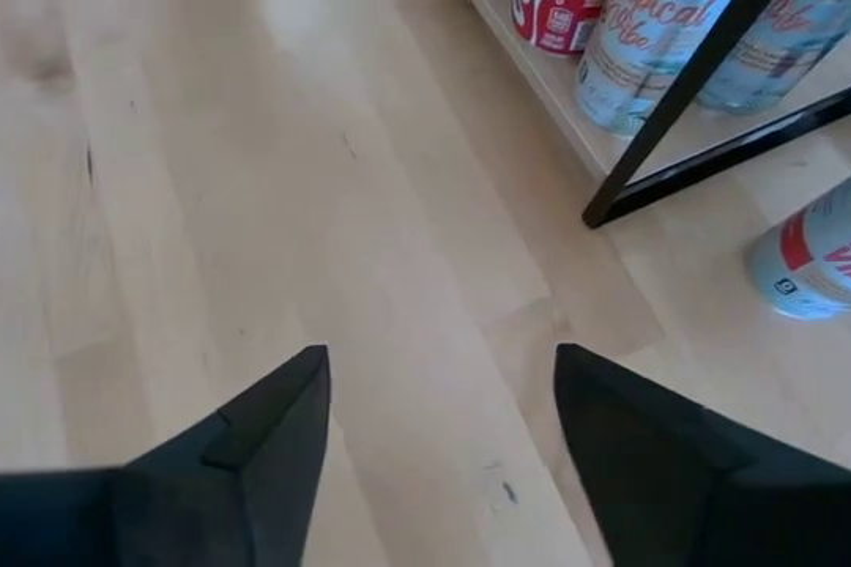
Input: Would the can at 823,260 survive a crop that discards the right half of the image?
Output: No.
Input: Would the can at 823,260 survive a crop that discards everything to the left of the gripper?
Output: Yes.
